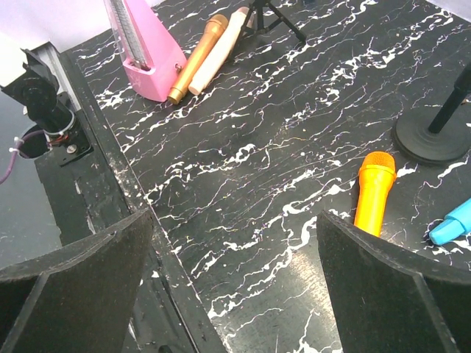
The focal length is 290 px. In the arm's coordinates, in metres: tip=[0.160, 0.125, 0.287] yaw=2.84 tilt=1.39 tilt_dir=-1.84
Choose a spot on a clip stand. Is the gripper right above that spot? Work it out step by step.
Clip stand: at (438, 140)
Spot straight below the gripper: (266, 295)
Offset right in the image ≈ 0.273 m
Offset up in the image ≈ 0.211 m
Image right, in the arm's axes = (cos(yaw), sin(yaw)) = (cos(2.84), sin(2.84)) = (-0.955, 0.297)
Image up, in the arm's axes = (-sin(yaw), cos(yaw)) = (-0.297, -0.955)
Move = offset right × image right + offset up × image up = 0.273 × (-0.955, 0.297) + 0.211 × (-0.297, -0.955) = (-0.323, -0.120) m
Goal = tip + move = (0.160, 0.125) + (-0.323, -0.120) = (-0.163, 0.005) m
Distance to move = √((-0.323)² + (-0.120)²) = 0.345 m
Lined up (within 0.02 m)? 0.345 ≥ 0.02, so no
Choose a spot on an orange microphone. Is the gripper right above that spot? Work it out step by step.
Orange microphone: at (377, 173)
Spot straight below the gripper: (266, 295)
Offset right in the image ≈ 0.162 m
Offset up in the image ≈ 0.147 m
Image right, in the arm's axes = (cos(yaw), sin(yaw)) = (cos(2.84), sin(2.84)) = (-0.955, 0.297)
Image up, in the arm's axes = (-sin(yaw), cos(yaw)) = (-0.297, -0.955)
Move = offset right × image right + offset up × image up = 0.162 × (-0.955, 0.297) + 0.147 × (-0.297, -0.955) = (-0.198, -0.092) m
Goal = tip + move = (0.160, 0.125) + (-0.198, -0.092) = (-0.038, 0.033) m
Distance to move = √((-0.198)² + (-0.092)²) = 0.218 m
Lined up (within 0.02 m)? 0.218 ≥ 0.02, so no
